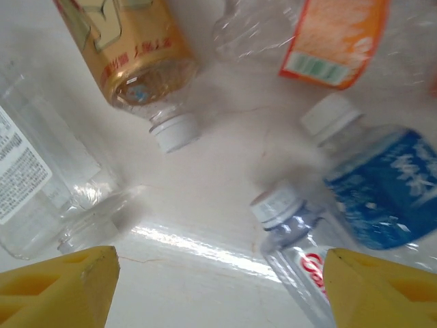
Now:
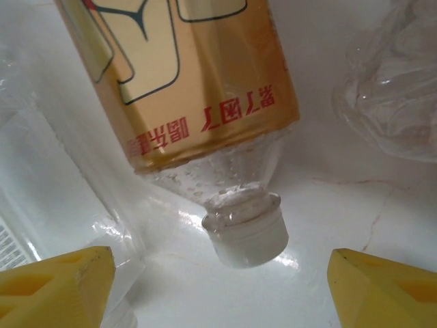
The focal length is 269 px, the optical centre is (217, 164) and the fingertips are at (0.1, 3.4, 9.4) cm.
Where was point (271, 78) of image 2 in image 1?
[168, 33]
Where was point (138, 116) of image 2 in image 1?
[104, 56]
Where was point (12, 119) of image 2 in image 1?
[28, 103]
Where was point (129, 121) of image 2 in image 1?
[100, 61]
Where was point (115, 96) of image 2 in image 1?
[92, 50]
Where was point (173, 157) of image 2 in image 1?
[122, 74]
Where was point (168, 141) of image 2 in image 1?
[119, 65]
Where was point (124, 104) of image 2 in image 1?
[97, 53]
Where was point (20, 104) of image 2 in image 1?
[33, 94]
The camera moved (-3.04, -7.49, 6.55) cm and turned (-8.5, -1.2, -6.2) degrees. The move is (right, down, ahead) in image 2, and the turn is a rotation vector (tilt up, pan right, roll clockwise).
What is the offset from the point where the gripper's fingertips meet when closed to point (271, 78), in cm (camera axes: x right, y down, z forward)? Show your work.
In image 1: (168, 33)
Lens distortion: small
Corrected for the turn = (168, 33) rotated by (8.5, 1.2, 6.2) degrees = (188, -25)
Parallax in y = -25 - 78 = -103 px
Pixels from centre = -25 - 164 = -189 px
Depth = (focal length * move down - pixels from centre * move ahead) / parallax = (269 * (-7.49) - (-189) * 6.55) / (-103) = (-2014.81 - (-1237.95)) / (-103) = -776.86 / (-103) = 7.5 cm
Right of the camera = (x - centre x) * depth / focal length = (271 - 217) * 7.5 / 269 = 1.5 cm
Down from the camera = (y - centre y) * depth / focal length = (78 - 164) * 7.5 / 269 = -2.4 cm
From the fingertips = (right, down, depth) - fingertips = (1.5, -2.4, 7.5) - (0.1, 3.4, 9.4) = (1.4, -5.8, -1.9) cm
Between the fingers? no
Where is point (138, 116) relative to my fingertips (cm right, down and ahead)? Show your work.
In image 1: (104, 56)
Lens distortion: small
Corrected for the turn = (104, 56) rotated by (8.5, 1.2, 6.2) degrees = (117, -5)
Parallax in y = -5 - 116 = -121 px
Pixels from centre = -5 - 164 = -169 px
Depth = (focal length * move down - pixels from centre * move ahead) / parallax = (269 * (-7.49) - (-169) * 6.55) / (-121) = (-2014.81 - (-1106.95)) / (-121) = -907.86 / (-121) = 7.5 cm
Right of the camera = (x - centre x) * depth / focal length = (138 - 217) * 7.5 / 269 = -2.2 cm
Down from the camera = (y - centre y) * depth / focal length = (116 - 164) * 7.5 / 269 = -1.3 cm
From the fingertips = (right, down, depth) - fingertips = (-2.2, -1.3, 7.5) - (0.1, 3.4, 9.4) = (-2.3, -4.7, -1.9) cm
Between the fingers? no
